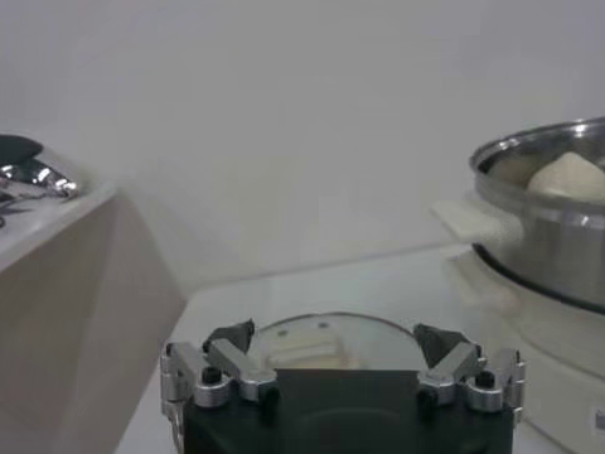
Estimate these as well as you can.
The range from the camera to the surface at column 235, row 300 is 65.4 cm.
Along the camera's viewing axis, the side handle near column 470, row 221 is 30.7 cm out.
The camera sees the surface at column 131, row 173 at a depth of 66.3 cm.
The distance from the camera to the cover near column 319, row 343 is 43.2 cm.
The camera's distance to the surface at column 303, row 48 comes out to 59.0 cm.
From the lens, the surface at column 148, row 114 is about 62.9 cm away.
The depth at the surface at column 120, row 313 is 75.7 cm.
